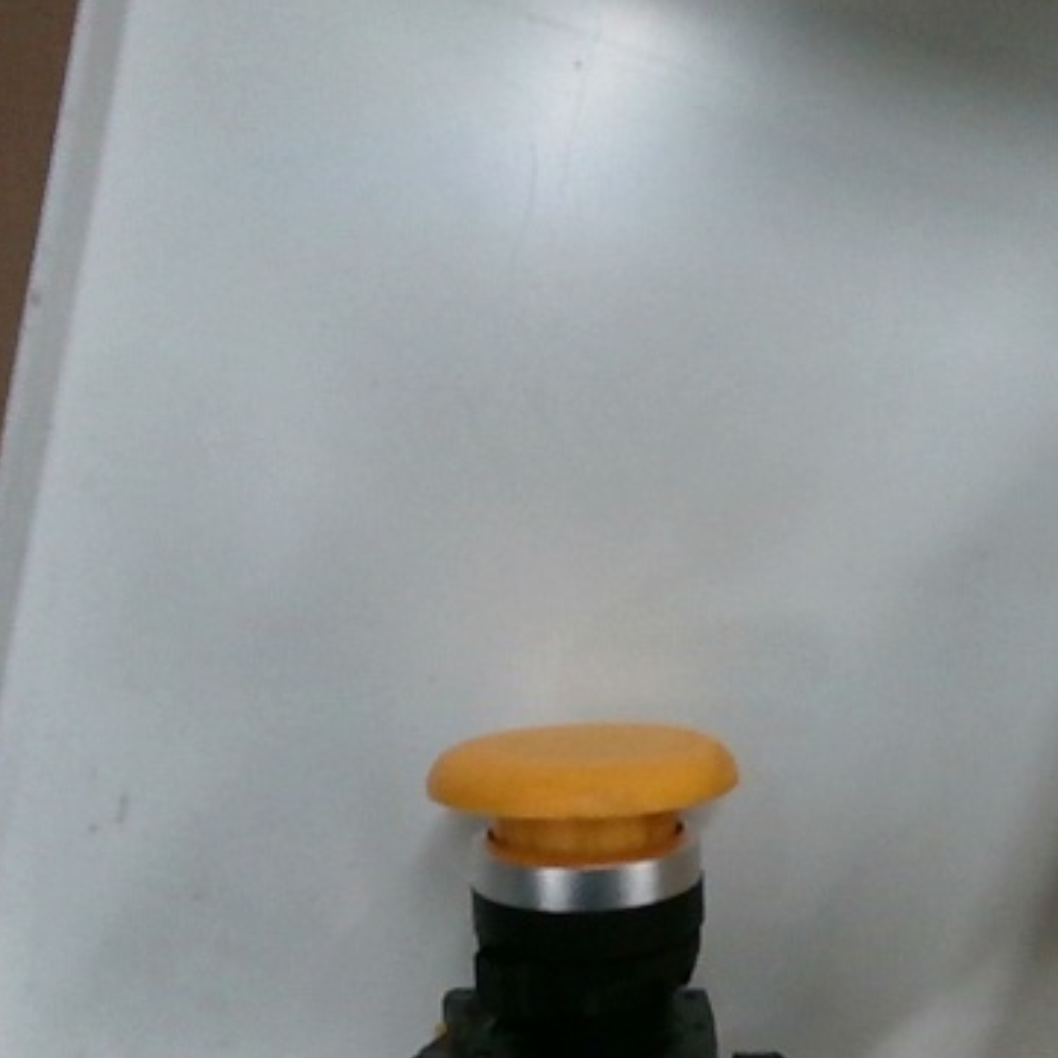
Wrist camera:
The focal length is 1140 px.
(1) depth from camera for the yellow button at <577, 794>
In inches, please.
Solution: 5.3 in
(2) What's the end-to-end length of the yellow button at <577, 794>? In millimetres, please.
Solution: 35 mm
